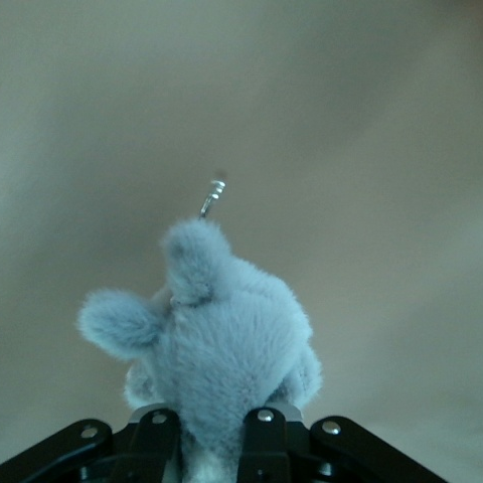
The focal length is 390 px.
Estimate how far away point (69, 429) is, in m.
0.110
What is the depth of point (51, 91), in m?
0.248
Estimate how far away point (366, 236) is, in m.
0.351
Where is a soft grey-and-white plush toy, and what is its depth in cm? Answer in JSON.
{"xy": [218, 347], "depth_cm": 12.5}
